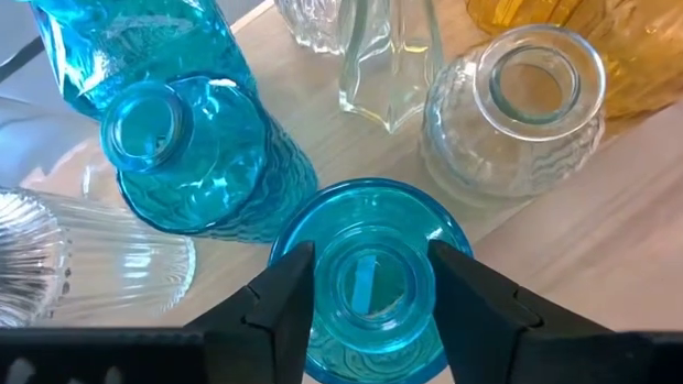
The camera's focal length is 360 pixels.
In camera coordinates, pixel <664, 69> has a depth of 5.1 inches.
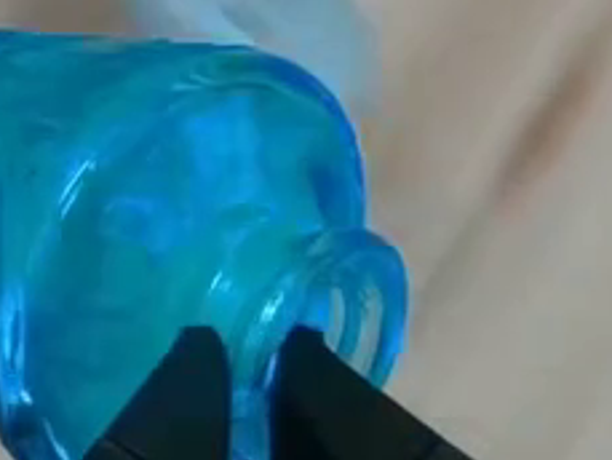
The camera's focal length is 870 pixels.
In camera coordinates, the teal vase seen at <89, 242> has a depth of 4.6 inches.
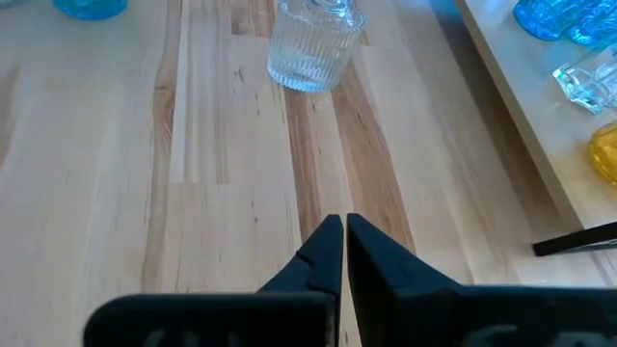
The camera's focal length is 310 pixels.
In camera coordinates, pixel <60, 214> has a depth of 7.3 inches.
